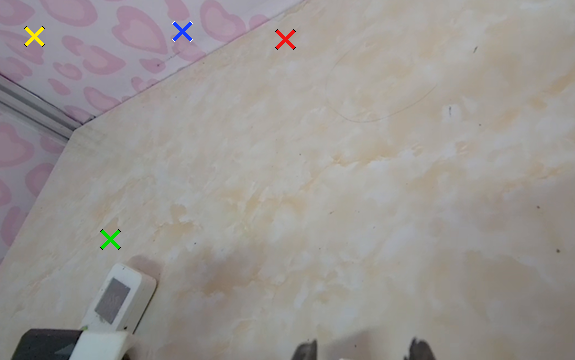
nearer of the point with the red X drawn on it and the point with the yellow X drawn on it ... point with the red X drawn on it
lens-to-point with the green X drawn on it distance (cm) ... 43.5
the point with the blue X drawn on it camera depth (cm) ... 53.9
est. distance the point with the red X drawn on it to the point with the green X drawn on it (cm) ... 26.8
